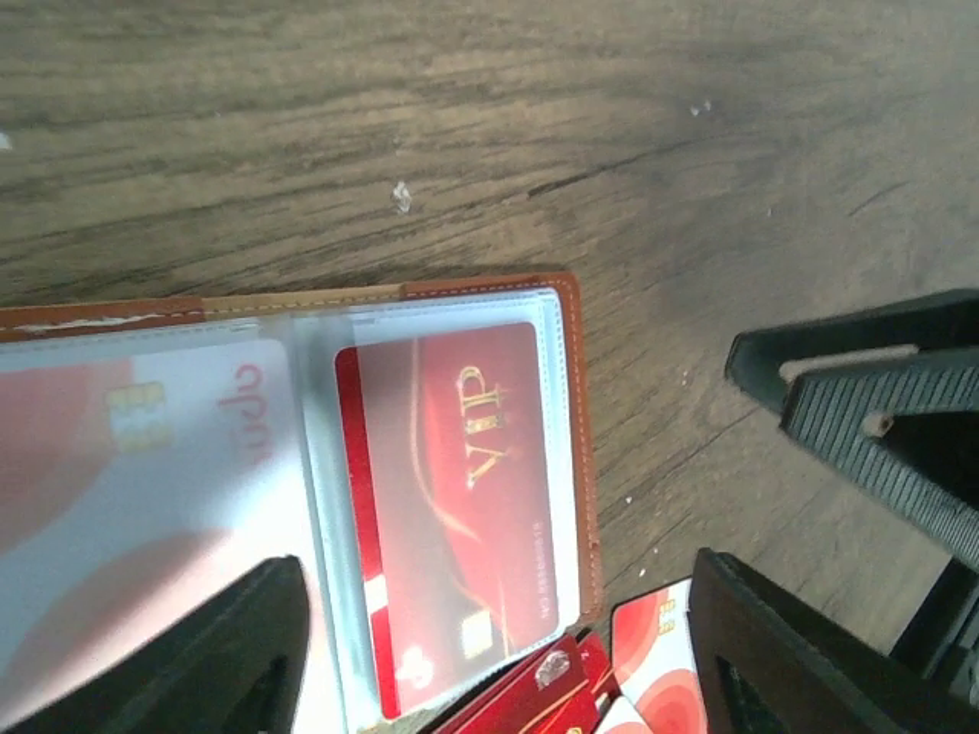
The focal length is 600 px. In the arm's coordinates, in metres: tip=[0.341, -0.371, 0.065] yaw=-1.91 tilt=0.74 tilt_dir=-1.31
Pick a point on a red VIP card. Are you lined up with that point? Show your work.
Red VIP card: pixel (452, 505)
Spot straight below the gripper: (378, 525)
Gap right in the picture ≈ 0.019 m
Gap up in the picture ≈ 0.001 m
Picture right, in the arm's axes = (cos(yaw), sin(yaw)) = (cos(-1.91), sin(-1.91)) = (-0.333, -0.943)
Picture up, in the arm's axes = (-sin(yaw), cos(yaw)) = (0.943, -0.333)
Move = gap right * picture right + gap up * picture up = 0.019 * (-0.333, -0.943) + 0.001 * (0.943, -0.333) = (-0.005, -0.018) m
Target = tip + move = (0.341, -0.371) + (-0.005, -0.018) = (0.336, -0.389) m
Distance to move = sqrt((-0.005)^2 + (-0.018)^2) = 0.019 m
Lined up (within 0.02 m)? 0.019 < 0.02, so yes
